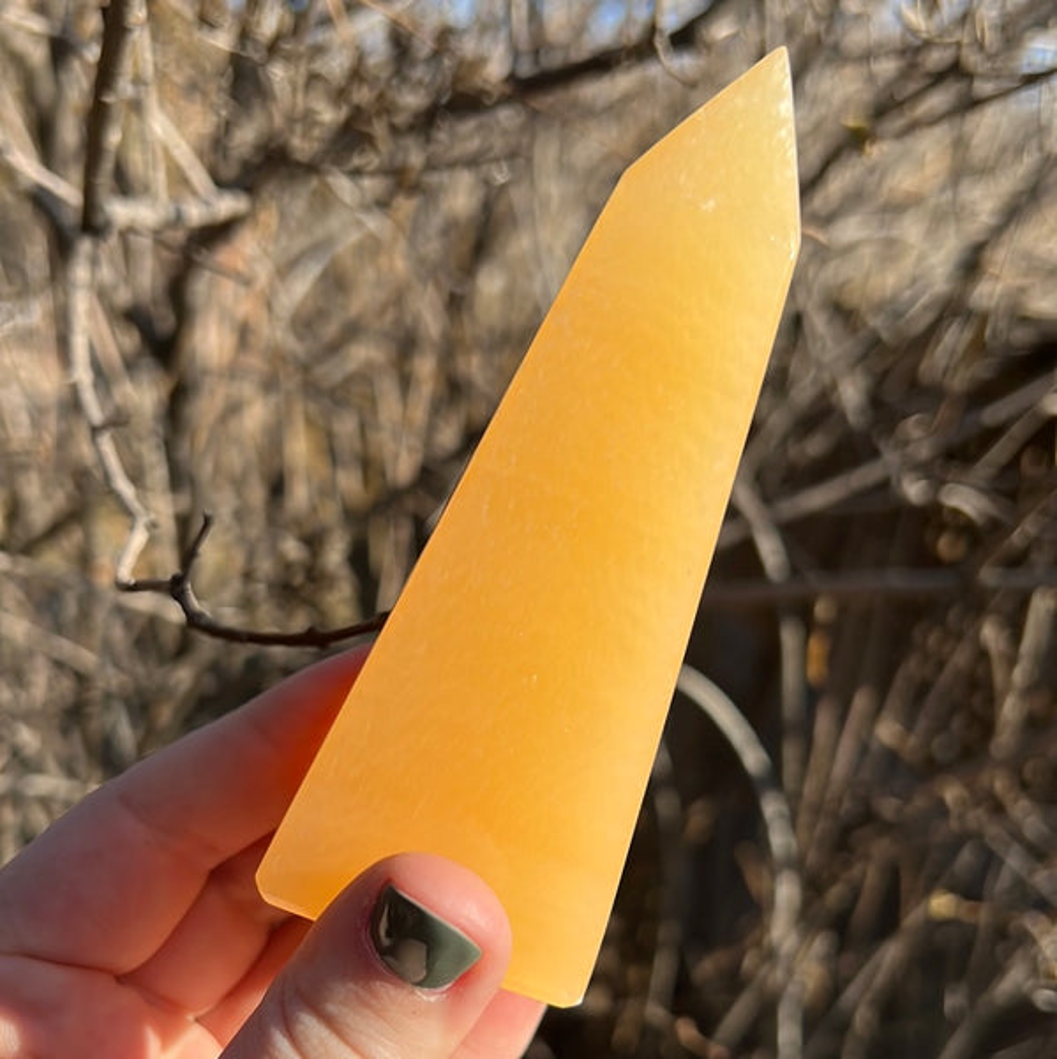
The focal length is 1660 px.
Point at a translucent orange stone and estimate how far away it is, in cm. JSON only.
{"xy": [569, 560], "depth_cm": 18.9}
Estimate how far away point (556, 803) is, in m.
0.19
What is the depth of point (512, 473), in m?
0.19
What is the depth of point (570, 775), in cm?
18.9
